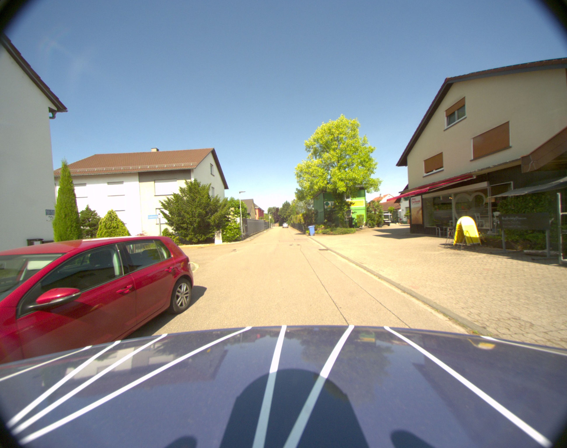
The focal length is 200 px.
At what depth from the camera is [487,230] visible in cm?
1170

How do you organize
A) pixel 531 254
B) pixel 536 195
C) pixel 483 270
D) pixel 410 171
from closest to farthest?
pixel 483 270 < pixel 531 254 < pixel 536 195 < pixel 410 171

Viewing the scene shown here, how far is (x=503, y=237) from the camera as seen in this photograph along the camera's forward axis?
8.28m

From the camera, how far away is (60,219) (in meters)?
4.09

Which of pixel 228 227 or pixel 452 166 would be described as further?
pixel 228 227

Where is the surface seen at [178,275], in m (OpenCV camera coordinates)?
(-1.98, 0.91, 3.71)

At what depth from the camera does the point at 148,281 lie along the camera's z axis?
3.00 meters

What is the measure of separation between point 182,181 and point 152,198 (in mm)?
3329

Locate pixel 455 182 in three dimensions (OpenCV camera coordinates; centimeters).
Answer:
(1003, -255, 1165)

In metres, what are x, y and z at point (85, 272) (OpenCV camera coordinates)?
(-2.35, 0.55, 2.35)

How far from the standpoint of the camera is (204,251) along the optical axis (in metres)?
14.2

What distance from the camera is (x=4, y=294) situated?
2.57m

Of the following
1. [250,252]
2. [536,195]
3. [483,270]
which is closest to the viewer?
[483,270]

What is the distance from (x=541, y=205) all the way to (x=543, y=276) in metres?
3.57

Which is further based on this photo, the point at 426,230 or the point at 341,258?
the point at 426,230

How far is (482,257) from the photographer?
7787 mm

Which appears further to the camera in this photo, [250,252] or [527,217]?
[250,252]

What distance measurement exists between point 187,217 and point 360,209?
22144 mm

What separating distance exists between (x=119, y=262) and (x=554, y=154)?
10201mm

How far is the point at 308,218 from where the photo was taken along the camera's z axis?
1126 inches

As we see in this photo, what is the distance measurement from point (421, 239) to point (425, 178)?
4853 mm

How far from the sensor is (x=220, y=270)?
771 cm

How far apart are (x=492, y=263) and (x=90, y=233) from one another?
85.9 feet
